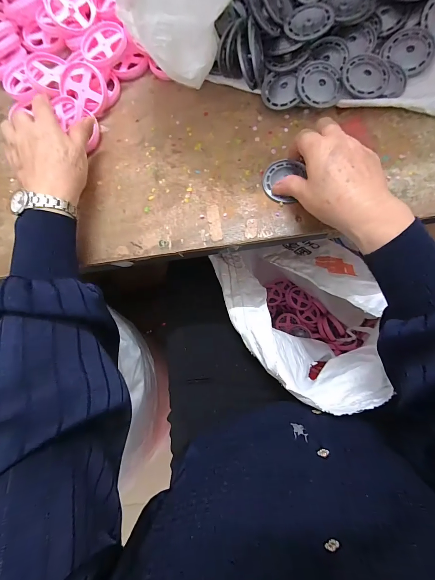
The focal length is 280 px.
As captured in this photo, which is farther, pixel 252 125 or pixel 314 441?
pixel 252 125

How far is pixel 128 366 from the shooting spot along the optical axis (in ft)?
1.355

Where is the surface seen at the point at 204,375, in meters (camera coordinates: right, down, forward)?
(-0.020, 0.129, 0.420)

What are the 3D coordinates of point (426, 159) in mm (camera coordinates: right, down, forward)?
(250, -156, 331)

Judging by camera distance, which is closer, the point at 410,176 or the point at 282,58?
the point at 410,176

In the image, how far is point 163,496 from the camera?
0.265m

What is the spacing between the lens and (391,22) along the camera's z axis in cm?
36.6

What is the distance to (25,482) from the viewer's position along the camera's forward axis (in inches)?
7.52

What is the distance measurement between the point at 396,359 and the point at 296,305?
0.461 m

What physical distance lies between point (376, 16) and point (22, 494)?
2.061 feet

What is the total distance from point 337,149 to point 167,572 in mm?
367

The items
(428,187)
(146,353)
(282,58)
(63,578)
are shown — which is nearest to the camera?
(63,578)

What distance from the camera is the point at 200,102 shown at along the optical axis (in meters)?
0.386

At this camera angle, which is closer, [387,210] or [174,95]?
[387,210]

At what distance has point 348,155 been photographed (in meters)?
0.260

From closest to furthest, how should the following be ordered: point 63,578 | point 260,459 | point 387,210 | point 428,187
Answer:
point 63,578 → point 387,210 → point 260,459 → point 428,187

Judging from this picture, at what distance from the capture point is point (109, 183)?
365 millimetres

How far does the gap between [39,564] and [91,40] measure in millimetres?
559

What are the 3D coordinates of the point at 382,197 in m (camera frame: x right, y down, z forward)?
(0.148, -0.083, 0.248)

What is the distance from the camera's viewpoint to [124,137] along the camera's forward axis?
0.383 metres

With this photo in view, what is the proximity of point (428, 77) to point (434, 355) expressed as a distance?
1.150 ft

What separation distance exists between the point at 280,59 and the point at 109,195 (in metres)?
0.285

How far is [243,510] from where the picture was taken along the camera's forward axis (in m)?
0.242
